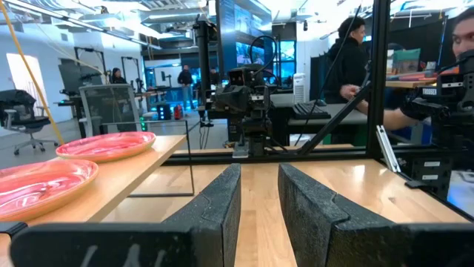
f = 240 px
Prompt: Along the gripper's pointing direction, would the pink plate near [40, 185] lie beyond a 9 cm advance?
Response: Yes

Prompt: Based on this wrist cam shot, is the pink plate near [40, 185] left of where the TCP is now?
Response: Yes

